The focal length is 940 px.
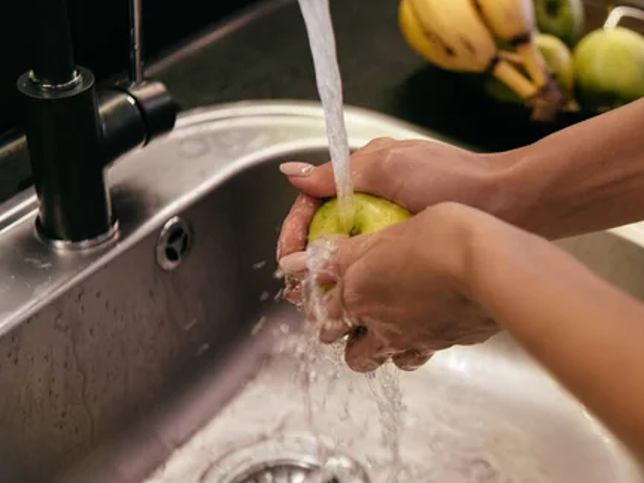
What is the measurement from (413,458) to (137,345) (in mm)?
253

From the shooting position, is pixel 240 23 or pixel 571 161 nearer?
pixel 571 161

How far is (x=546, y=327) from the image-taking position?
412mm

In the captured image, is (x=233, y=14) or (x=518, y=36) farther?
(x=233, y=14)

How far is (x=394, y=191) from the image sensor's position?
2.24 ft

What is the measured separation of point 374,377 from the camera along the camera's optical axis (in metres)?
0.83

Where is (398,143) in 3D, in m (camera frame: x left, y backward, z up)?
(-0.06, -0.71, 0.07)

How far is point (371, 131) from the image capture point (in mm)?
900

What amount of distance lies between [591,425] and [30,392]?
466 millimetres

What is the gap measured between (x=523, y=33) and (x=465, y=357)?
0.31 m

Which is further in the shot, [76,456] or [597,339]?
[76,456]

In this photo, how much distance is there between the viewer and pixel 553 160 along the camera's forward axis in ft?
2.07

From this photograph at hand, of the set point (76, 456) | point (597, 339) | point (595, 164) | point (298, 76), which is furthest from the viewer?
point (298, 76)

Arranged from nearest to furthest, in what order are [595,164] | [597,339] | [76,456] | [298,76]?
[597,339] → [595,164] → [76,456] → [298,76]

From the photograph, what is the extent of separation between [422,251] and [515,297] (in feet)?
0.29

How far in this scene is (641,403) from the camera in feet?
1.21

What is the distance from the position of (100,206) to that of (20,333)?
0.11m

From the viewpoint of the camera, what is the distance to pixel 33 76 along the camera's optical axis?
0.67 m

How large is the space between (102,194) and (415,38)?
384 millimetres

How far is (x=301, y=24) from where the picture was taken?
110 centimetres

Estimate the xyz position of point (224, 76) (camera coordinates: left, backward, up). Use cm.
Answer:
(10, -101, 18)

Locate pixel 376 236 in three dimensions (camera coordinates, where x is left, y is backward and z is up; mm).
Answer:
(-33, -571, 3)

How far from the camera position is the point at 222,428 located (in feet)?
2.76
